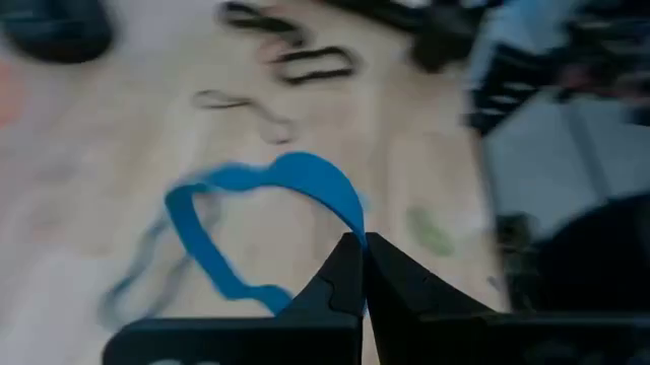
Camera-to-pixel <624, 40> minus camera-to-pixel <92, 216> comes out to 7 inches.
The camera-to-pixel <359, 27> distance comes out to 24 inches.
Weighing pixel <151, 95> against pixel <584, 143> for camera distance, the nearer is pixel <151, 95>.
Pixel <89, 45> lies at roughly 16 inches from the camera.
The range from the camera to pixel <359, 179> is 18 inches.
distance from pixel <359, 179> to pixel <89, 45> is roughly 15 inches
